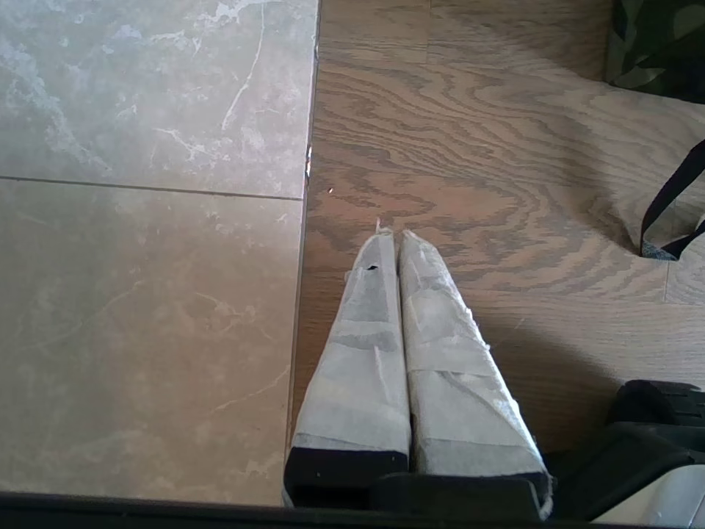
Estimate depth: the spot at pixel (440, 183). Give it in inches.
From the viewpoint of this photo, the spot at pixel (440, 183) is 22.1 inches away.

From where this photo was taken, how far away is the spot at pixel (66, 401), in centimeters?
The spot at pixel (66, 401) appears at a camera distance of 57.8 centimeters.

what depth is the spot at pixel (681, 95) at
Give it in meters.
From the lens, the spot at pixel (681, 95) is about 0.539 meters away.

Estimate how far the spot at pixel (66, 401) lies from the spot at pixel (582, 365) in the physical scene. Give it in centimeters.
The spot at pixel (66, 401) lies at a distance from the spot at pixel (582, 365) of about 63.6 centimeters.

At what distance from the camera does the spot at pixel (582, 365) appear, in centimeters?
The distance between the lens and the spot at pixel (582, 365) is 56.6 centimeters.

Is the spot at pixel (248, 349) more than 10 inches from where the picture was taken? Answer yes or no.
Yes

